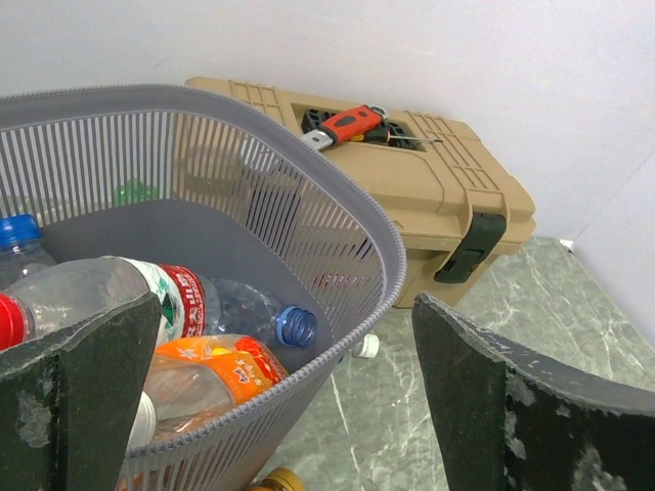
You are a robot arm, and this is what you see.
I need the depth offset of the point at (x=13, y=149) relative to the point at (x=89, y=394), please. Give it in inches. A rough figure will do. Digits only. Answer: 7
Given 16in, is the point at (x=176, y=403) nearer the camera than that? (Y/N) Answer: Y
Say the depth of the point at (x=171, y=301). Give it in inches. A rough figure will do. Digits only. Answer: 11
